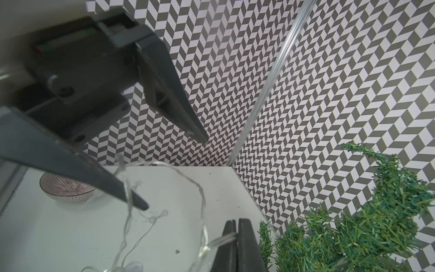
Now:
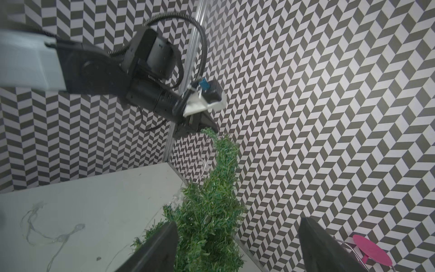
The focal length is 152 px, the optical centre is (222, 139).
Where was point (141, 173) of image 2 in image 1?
[210, 173]
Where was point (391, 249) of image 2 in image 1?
out of view
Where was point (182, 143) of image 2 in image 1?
[250, 151]
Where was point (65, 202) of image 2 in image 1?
[154, 185]
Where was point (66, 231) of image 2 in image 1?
[155, 213]
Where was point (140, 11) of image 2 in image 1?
[247, 14]
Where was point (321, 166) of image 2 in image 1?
out of view
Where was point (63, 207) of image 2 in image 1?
[152, 190]
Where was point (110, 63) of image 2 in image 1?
moved
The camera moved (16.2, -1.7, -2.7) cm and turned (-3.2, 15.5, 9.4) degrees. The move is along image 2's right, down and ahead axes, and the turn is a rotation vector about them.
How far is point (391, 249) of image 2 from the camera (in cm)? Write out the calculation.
In image 1: out of view, so can't triangulate
Depth ≈ 35.6 cm
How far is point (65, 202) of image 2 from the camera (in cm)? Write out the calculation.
In image 1: (154, 185)
Lens distortion: small
With the camera's turn undone = (154, 185) rotated by (3.2, -15.5, -9.4) degrees = (108, 199)
Parallax in x = 108 − 65 = 43 px
Pixels from centre = 108 − 222 = -114 px
Depth = (focal length × move right − pixels from centre × move ahead) / parallax = (152 × 16.2 − (-114) × (-2.7)) / 43 = (2462.4 − 307.8) / 43 = 2154.6 / 43 = 50.1 cm
